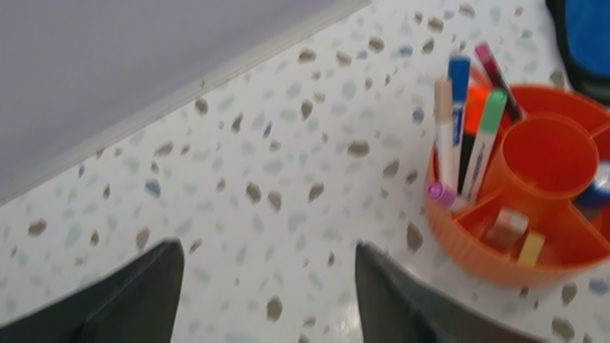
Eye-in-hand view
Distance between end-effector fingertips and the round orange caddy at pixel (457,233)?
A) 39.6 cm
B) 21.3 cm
B
